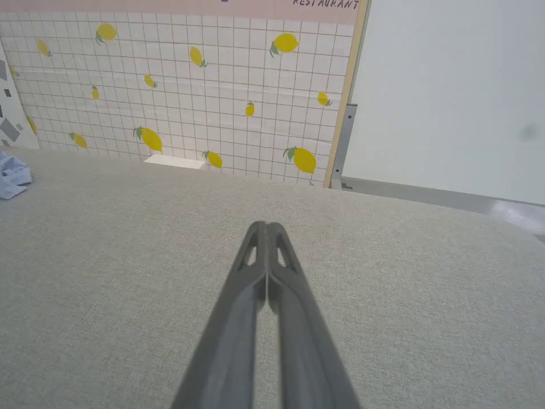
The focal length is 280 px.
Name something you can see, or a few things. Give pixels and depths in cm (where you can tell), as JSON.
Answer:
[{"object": "lemon wall panel", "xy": [176, 84], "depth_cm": 92.3}, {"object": "pink strip", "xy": [149, 4]}]

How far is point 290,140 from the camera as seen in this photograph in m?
0.960

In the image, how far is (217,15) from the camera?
800 mm

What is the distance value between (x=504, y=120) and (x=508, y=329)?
0.995 meters

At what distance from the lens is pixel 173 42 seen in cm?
85.5

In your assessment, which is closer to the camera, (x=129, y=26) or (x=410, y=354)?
(x=410, y=354)

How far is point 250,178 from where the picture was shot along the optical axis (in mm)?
518

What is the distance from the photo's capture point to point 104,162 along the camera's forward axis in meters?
0.520

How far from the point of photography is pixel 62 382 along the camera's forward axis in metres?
0.206

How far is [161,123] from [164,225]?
0.772m

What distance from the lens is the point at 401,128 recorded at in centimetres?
105.7

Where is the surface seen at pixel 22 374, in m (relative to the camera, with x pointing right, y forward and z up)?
(-0.200, 0.207, -0.137)

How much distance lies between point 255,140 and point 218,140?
0.140 meters

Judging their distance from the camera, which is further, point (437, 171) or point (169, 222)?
point (437, 171)

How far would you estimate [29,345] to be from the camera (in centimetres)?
22.4

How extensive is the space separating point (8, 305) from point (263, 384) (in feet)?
0.832

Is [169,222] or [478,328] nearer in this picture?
[478,328]

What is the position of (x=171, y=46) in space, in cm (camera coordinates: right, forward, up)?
(-31.7, 86.1, 50.1)
